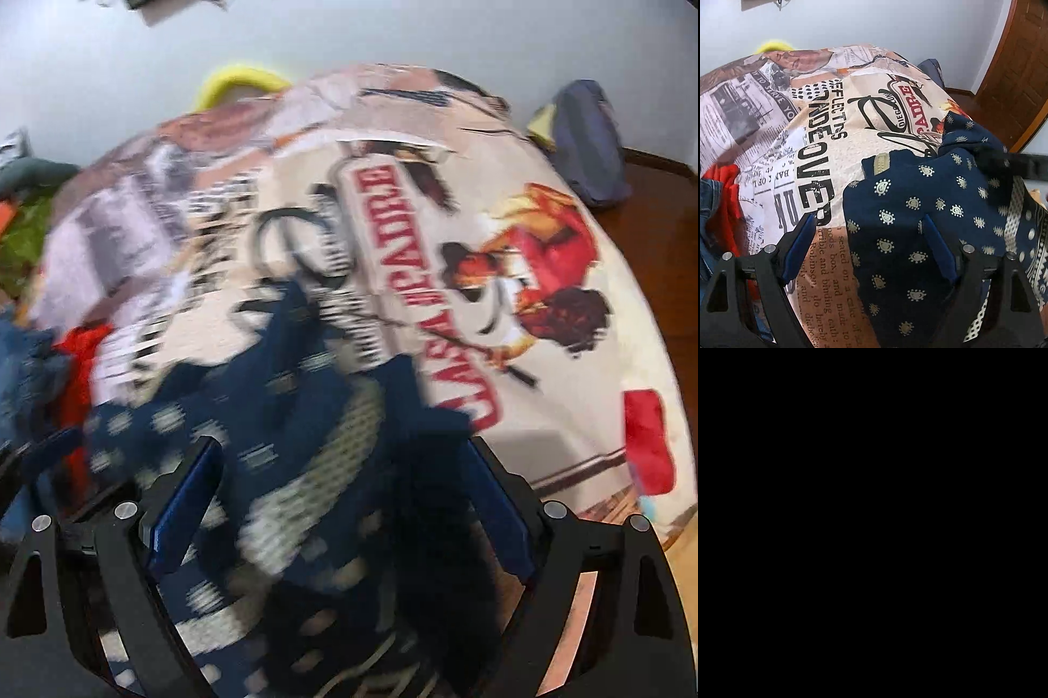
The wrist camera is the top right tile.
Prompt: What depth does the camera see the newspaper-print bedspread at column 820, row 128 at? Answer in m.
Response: About 0.260 meters.

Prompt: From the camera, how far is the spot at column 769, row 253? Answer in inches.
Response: Its depth is about 2.5 inches.

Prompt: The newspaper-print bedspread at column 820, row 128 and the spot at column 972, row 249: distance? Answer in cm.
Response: About 26.6 centimeters, straight-line.

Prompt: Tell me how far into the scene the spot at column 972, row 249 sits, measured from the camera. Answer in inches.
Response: The spot at column 972, row 249 sits about 2.6 inches away.

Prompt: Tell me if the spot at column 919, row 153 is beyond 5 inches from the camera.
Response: Yes

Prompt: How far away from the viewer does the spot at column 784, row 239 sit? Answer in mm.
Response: Maybe 76 millimeters.

